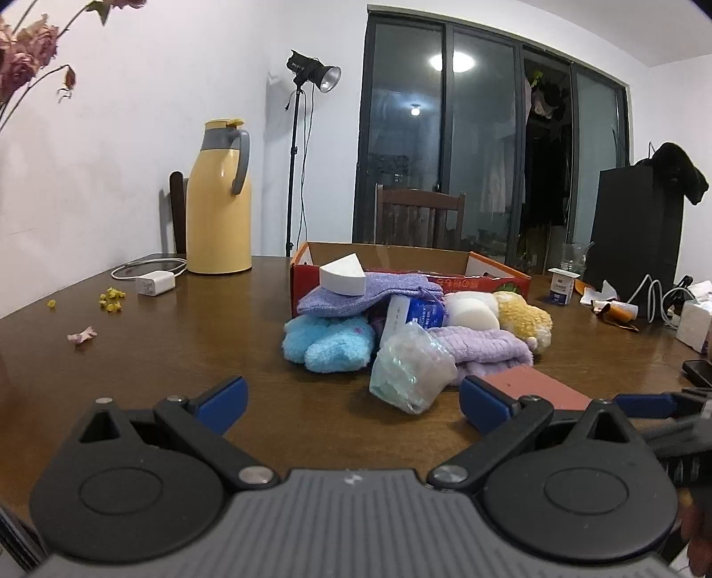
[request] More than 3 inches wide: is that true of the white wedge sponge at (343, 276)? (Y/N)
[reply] N
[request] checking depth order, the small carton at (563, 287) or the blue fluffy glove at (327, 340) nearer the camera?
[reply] The blue fluffy glove
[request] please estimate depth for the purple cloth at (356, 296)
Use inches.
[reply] 11.7 inches
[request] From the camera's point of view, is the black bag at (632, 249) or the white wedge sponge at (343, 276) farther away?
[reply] The black bag
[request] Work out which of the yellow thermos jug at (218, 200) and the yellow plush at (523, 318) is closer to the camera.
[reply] The yellow plush
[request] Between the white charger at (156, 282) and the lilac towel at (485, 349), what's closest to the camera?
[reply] The lilac towel
